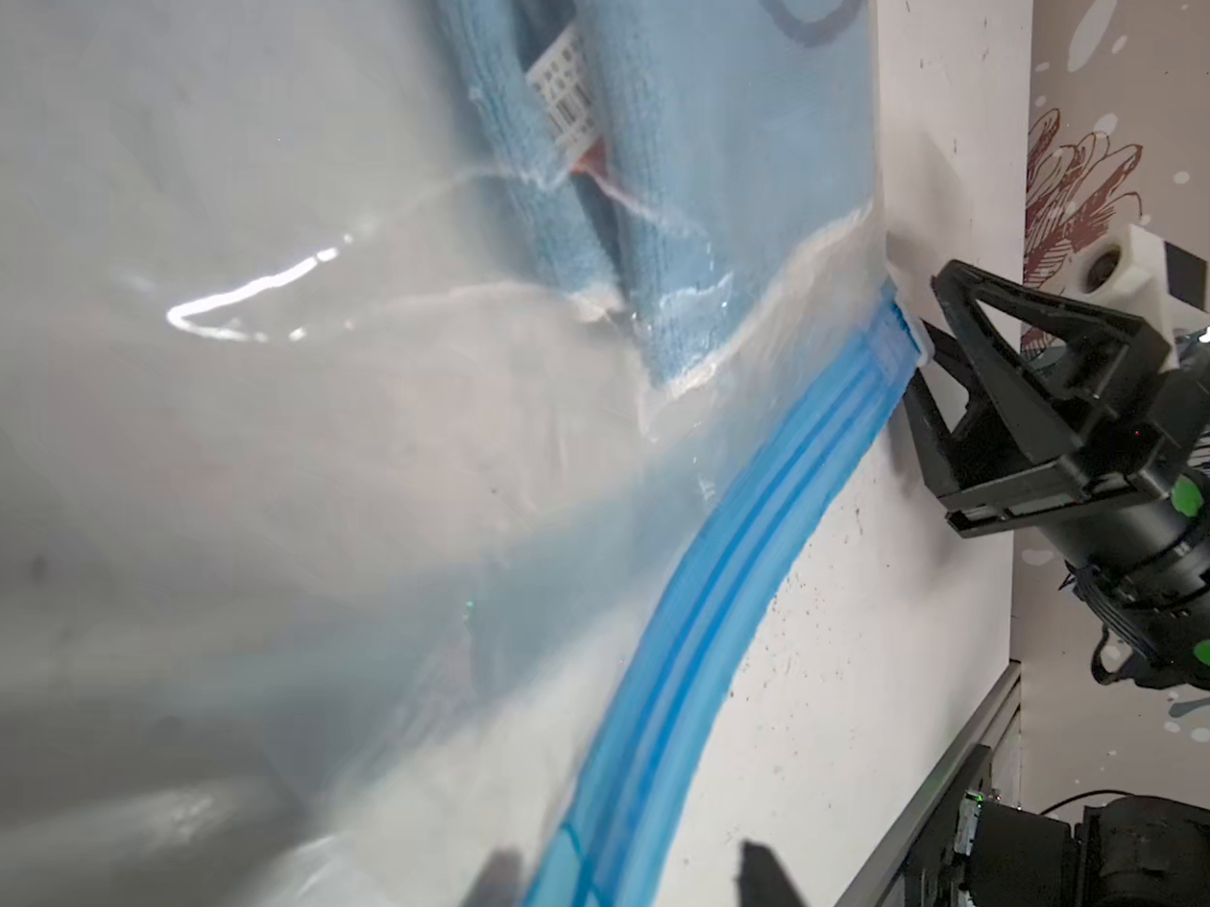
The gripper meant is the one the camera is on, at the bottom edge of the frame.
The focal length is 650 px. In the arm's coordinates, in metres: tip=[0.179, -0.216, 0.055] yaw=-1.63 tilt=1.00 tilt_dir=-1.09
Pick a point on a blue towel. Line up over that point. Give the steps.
Blue towel: at (724, 40)
Spot straight below the gripper: (448, 796)
Error right in the image ≈ 0.055 m
Error up in the image ≈ 0.149 m
Image right, in the arm's axes = (cos(yaw), sin(yaw)) = (cos(-1.63), sin(-1.63)) = (-0.059, -0.998)
Image up, in the arm's axes = (-sin(yaw), cos(yaw)) = (0.998, -0.059)
Move = error right × image right + error up × image up = 0.055 × (-0.059, -0.998) + 0.149 × (0.998, -0.059) = (0.145, -0.064) m
New position = tip + move = (0.179, -0.216) + (0.145, -0.064) = (0.324, -0.280) m
Distance to move = √(0.145² + (-0.064)²) = 0.158 m
Lined up before moving (within 0.02 m)? 0.158 ≥ 0.02, so no
